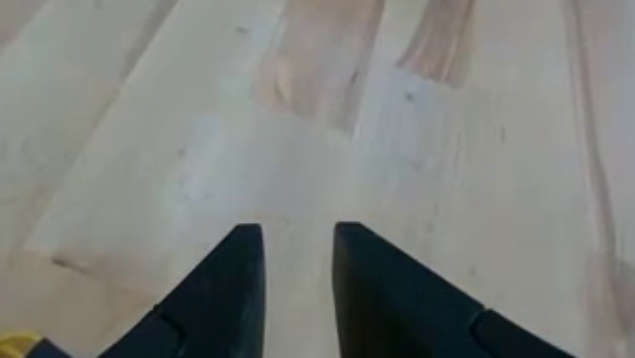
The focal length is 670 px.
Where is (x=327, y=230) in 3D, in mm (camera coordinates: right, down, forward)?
(3, 17, 233)

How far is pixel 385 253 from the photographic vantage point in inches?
3.70

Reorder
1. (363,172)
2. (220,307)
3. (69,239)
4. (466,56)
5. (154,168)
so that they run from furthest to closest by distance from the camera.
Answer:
(466,56), (363,172), (154,168), (69,239), (220,307)

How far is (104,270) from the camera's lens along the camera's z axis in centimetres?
20.0

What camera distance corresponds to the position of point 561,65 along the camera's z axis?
0.332 metres

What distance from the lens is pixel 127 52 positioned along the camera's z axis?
260mm

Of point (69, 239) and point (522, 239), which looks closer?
point (69, 239)

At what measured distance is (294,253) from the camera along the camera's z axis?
22.3 centimetres

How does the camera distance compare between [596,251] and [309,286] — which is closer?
[309,286]

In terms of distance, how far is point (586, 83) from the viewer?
1.074 feet

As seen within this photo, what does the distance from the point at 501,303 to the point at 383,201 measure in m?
0.052

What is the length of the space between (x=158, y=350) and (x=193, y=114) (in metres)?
0.189

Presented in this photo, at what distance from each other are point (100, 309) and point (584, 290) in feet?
0.543

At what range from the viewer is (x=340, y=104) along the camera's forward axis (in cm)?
27.4

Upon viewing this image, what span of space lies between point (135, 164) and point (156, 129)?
0.060 ft

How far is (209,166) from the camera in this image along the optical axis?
0.773 feet

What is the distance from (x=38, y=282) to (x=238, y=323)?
0.459ft

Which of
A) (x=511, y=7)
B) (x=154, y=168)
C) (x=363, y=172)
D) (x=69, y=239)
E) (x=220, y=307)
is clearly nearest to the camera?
(x=220, y=307)

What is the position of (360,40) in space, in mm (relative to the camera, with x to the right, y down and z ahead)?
(19, -62, 304)

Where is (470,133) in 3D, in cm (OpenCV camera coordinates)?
(6.2, -1.9, 28.4)

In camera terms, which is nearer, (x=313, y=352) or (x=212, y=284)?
(x=212, y=284)

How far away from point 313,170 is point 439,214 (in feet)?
0.159

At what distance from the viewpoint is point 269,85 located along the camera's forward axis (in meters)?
0.270
